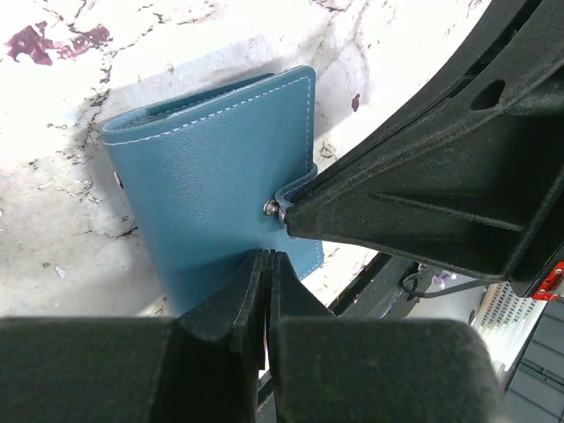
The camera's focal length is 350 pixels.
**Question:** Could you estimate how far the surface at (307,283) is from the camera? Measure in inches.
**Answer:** 8.9

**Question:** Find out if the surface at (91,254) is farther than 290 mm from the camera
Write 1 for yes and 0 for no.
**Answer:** 0

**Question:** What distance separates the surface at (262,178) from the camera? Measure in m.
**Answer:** 0.130

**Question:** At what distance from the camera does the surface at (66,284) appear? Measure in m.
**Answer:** 0.114

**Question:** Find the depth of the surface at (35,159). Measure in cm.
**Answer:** 9.6

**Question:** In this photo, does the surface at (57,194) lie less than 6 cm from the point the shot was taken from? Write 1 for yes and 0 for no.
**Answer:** 0

